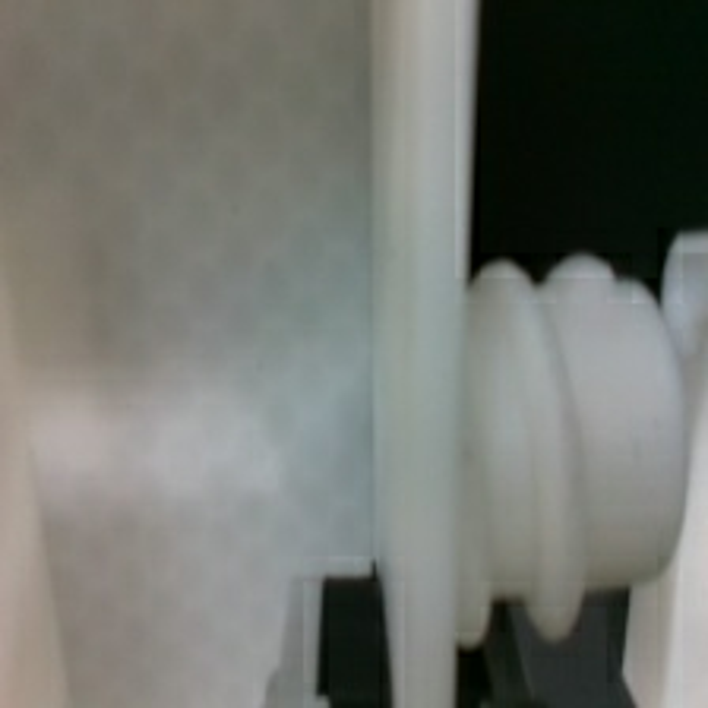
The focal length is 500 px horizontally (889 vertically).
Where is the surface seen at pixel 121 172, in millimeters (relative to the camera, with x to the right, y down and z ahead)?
(-32, -13, 68)

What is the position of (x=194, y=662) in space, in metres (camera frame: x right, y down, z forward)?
(-0.027, 0.029, 0.082)

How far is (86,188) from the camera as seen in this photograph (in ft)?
0.224

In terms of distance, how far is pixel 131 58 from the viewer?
6.6 cm

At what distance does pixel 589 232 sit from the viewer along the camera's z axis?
0.083m

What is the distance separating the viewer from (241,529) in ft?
0.257

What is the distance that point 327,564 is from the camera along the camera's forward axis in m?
0.079

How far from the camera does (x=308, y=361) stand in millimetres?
74

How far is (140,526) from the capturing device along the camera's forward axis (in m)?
0.077

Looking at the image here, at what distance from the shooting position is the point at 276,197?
0.229 ft

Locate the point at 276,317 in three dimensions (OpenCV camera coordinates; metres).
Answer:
(-0.012, -0.003, 0.073)

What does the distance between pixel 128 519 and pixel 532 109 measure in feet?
0.240

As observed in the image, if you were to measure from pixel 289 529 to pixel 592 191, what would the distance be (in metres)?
0.059

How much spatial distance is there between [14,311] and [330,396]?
0.045 m

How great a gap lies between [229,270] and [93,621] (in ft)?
0.131

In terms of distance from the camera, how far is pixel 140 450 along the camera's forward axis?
7.5 cm
